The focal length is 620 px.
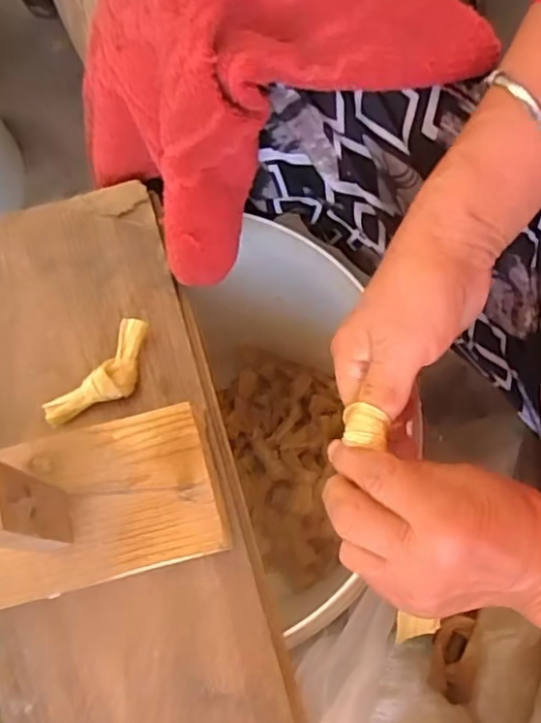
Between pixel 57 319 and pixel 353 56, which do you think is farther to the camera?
pixel 57 319

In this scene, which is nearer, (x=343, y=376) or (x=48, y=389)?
(x=343, y=376)

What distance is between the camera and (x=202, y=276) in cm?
41.4

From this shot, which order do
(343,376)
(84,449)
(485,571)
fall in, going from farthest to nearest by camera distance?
(84,449), (343,376), (485,571)

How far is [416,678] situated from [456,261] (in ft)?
0.88

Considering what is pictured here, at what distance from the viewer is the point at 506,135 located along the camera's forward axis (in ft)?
0.98

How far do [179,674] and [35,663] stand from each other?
8.5cm

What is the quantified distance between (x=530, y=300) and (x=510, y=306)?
0.01 metres

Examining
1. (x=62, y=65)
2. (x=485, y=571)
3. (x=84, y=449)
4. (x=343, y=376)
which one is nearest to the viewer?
(x=485, y=571)

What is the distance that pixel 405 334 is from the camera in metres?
0.30

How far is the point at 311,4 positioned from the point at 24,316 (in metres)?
0.25

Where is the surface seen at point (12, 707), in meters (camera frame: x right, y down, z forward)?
(-0.149, 0.201, 0.360)

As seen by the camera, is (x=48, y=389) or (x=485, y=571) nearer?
(x=485, y=571)

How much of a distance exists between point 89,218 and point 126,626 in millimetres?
259

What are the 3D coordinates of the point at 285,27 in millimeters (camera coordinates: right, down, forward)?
(11, -164, 342)

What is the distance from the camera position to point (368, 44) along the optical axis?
0.35 m

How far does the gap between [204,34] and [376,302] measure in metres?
0.15

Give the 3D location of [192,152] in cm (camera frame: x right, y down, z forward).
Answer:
(-3.9, -10.7, 35.9)

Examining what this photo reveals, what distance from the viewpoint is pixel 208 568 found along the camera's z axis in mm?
360

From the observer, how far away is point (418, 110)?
1.206 ft

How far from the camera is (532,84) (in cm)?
30.0

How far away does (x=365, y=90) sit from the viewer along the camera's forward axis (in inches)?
14.13

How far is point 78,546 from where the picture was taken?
0.36 m
